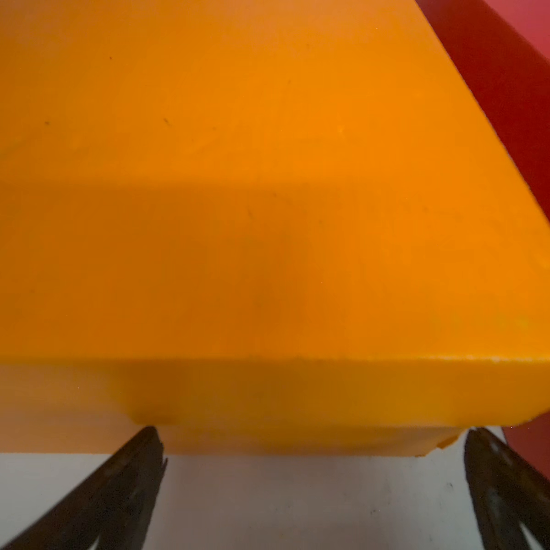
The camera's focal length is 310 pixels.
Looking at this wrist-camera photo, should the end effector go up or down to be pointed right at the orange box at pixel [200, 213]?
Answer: Go up to aim at the orange box at pixel [200, 213].
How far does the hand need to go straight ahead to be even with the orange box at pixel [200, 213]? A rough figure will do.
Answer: Close to 13 millimetres.
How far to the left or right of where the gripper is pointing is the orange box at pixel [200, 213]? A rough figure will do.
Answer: Roughly 27 millimetres to the left for the orange box at pixel [200, 213].
